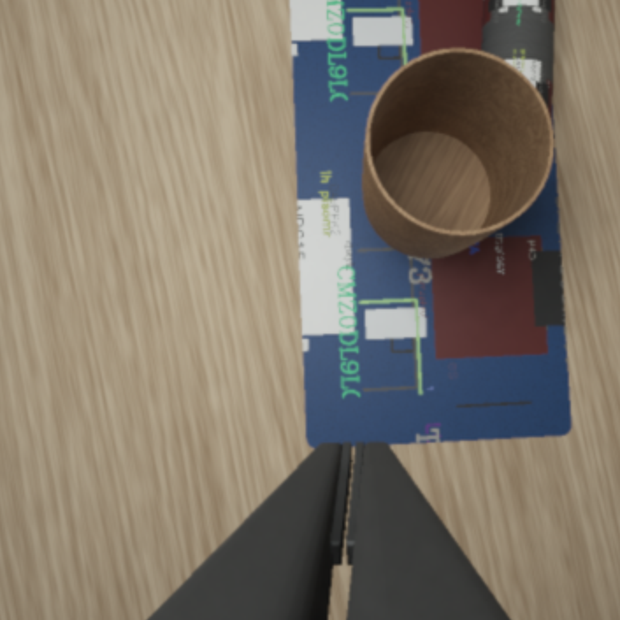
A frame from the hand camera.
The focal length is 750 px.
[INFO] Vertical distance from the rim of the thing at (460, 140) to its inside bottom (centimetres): 15.5 centimeters
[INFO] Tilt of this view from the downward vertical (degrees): 3°
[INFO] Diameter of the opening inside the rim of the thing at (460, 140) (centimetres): 10.1 centimeters
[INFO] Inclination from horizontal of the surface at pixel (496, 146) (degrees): 88°
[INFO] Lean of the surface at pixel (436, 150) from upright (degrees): 90°
